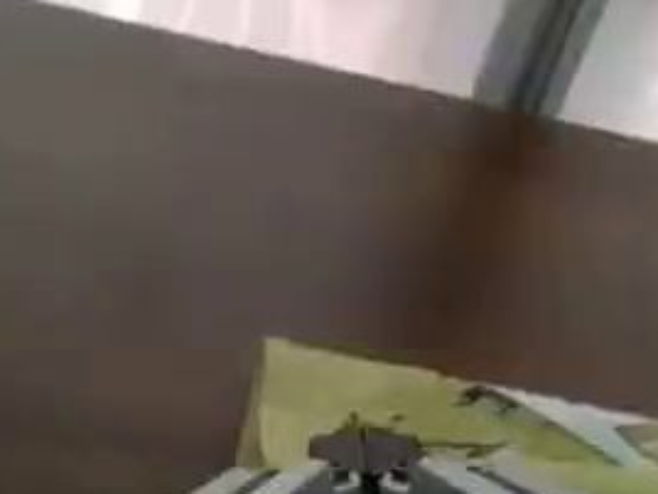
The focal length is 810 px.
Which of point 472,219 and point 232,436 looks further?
point 472,219

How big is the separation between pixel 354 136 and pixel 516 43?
0.339 metres

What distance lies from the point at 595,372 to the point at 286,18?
0.506 meters

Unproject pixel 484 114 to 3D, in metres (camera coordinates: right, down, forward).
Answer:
(0.120, -0.102, 0.626)

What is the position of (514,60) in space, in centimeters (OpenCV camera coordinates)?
(18.8, -18.9, 82.1)

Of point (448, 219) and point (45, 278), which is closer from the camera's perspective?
point (45, 278)

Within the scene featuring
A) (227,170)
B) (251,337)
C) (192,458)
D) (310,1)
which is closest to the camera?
(192,458)

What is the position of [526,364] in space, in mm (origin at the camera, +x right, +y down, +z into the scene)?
(96, 57, 393)

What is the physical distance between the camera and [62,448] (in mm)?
294

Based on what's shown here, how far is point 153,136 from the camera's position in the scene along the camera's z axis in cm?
48.8

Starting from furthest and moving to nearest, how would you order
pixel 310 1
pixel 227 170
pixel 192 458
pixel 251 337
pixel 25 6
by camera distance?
1. pixel 310 1
2. pixel 25 6
3. pixel 227 170
4. pixel 251 337
5. pixel 192 458

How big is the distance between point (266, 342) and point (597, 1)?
0.585m

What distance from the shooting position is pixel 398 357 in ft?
1.230

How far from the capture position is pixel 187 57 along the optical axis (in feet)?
1.941

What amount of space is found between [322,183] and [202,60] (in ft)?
0.552

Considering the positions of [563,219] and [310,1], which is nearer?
[563,219]

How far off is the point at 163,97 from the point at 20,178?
0.448 ft

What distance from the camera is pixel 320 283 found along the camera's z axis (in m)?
0.407

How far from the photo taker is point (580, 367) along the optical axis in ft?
1.314

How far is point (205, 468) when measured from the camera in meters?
0.301

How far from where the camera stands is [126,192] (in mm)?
434

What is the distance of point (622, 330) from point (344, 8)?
0.464 metres

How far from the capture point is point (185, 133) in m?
0.500
